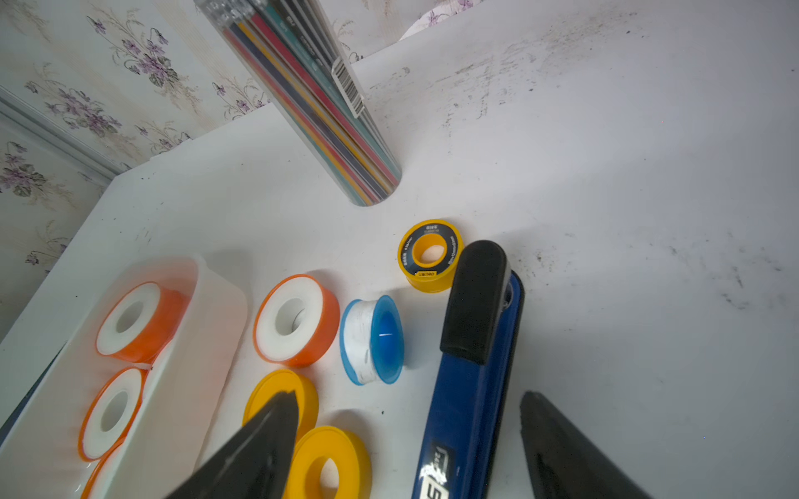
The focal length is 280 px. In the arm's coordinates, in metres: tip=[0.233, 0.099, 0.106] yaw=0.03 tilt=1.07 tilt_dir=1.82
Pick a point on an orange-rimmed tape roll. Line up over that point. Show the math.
Orange-rimmed tape roll: at (287, 331)
Spot straight below the gripper: (445, 417)
Gap right in the picture ≈ -0.145 m
Gap up in the picture ≈ 0.064 m
Picture right, in the arm's axes = (cos(yaw), sin(yaw)) = (cos(0.03), sin(0.03)) = (1.000, 0.030)
Picture up, in the arm's axes = (-sin(yaw), cos(yaw)) = (-0.030, 1.000)
Move = gap right × picture right + gap up × picture up = -0.145 × (1.000, 0.030) + 0.064 × (-0.030, 1.000) = (-0.147, 0.060) m
Goal = tip + move = (0.233, 0.099) + (-0.147, 0.060) = (0.086, 0.159) m
Length of the move = √((-0.147)² + 0.060²) = 0.159 m
Lined up already (within 0.02 m)? 0.159 ≥ 0.02, so no
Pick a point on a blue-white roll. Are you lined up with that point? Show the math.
Blue-white roll: at (370, 331)
Spot straight below the gripper: (445, 417)
Gap right in the picture ≈ -0.042 m
Gap up in the picture ≈ 0.043 m
Picture right, in the arm's axes = (cos(yaw), sin(yaw)) = (cos(0.03), sin(0.03)) = (1.000, 0.030)
Picture up, in the arm's axes = (-sin(yaw), cos(yaw)) = (-0.030, 1.000)
Move = gap right × picture right + gap up × picture up = -0.042 × (1.000, 0.030) + 0.043 × (-0.030, 1.000) = (-0.043, 0.042) m
Goal = tip + move = (0.233, 0.099) + (-0.043, 0.042) = (0.190, 0.141) m
Length of the move = √((-0.043)² + 0.042²) = 0.060 m
Lined up (within 0.02 m)? 0.060 ≥ 0.02, so no
